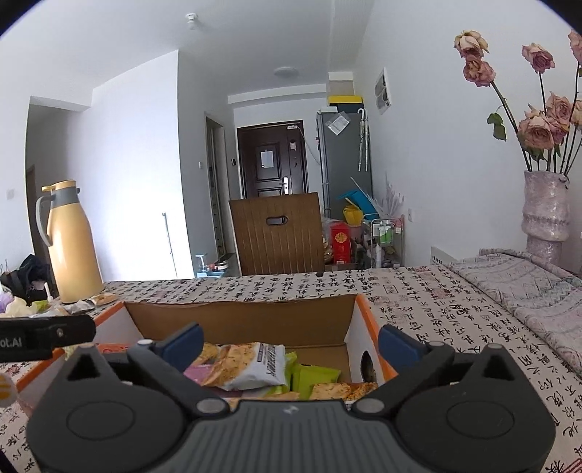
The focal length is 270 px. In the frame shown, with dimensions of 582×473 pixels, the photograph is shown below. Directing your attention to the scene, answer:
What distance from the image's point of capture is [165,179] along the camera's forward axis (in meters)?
2.499

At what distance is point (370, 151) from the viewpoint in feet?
8.895

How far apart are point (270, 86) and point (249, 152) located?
125.8 cm

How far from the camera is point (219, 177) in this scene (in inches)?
151.39

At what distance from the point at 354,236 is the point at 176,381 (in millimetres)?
2442

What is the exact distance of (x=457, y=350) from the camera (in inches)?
10.77

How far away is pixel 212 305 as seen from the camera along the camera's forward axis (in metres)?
0.320

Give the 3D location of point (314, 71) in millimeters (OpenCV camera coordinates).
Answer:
(325, -2764, 3178)

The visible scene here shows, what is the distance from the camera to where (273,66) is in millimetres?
2979

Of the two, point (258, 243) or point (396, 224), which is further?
point (396, 224)

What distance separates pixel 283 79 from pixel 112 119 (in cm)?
253.6

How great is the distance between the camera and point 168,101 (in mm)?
2266

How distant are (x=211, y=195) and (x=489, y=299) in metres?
3.500

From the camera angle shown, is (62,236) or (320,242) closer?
(62,236)

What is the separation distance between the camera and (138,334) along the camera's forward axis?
338mm

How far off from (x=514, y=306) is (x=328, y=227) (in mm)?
1663

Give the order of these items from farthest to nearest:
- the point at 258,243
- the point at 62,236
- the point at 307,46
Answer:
the point at 307,46
the point at 258,243
the point at 62,236

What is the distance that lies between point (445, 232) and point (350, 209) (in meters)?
1.470

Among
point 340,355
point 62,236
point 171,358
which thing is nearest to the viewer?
point 171,358

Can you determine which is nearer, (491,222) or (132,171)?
(491,222)

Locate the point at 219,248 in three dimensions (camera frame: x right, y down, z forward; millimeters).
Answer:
(-1002, -198, 3643)

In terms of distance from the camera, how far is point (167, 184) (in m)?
2.513

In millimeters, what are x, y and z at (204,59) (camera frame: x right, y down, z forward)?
(-1062, -2482, 2475)
